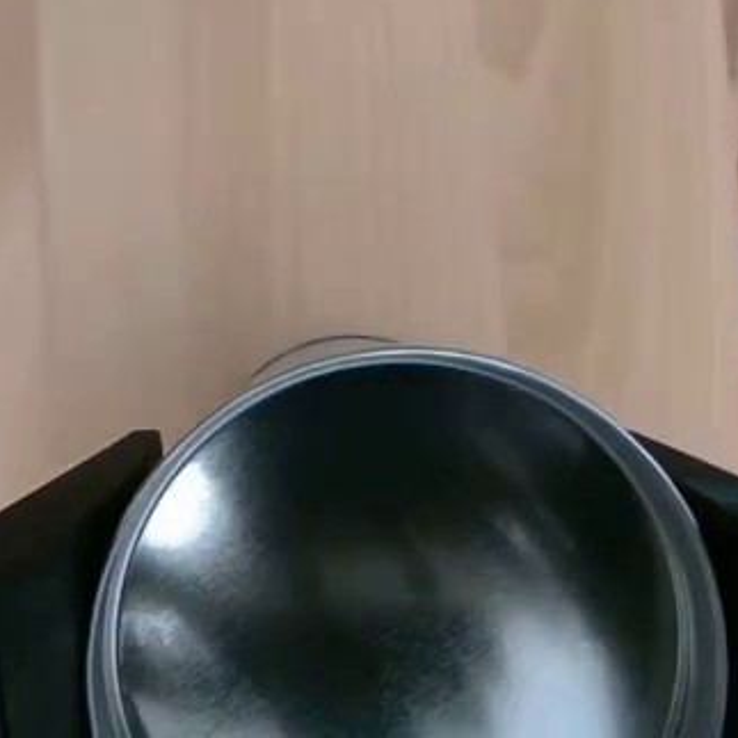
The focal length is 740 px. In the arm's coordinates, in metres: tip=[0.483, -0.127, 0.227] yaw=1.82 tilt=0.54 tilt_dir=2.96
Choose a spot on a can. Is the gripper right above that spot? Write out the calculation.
Can: pixel (405, 547)
Going straight down, the gripper lands at: (386, 458)
Error right in the picture: about -0.004 m
Error up in the picture: about -0.009 m
Picture right, in the arm's axes = (cos(yaw), sin(yaw)) = (cos(1.82), sin(1.82)) = (-0.247, 0.969)
Picture up, in the arm's axes = (-sin(yaw), cos(yaw)) = (-0.969, -0.247)
Move = error right * picture right + error up * picture up = -0.004 * (-0.247, 0.969) + (-0.009) * (-0.969, -0.247) = (0.010, -0.002) m
Target = tip + move = (0.483, -0.127) + (0.010, -0.002) = (0.493, -0.129) m
Length of the move = sqrt(0.010^2 + (-0.002)^2) = 0.010 m
Lined up (within 0.02 m)? 0.010 < 0.02, so yes
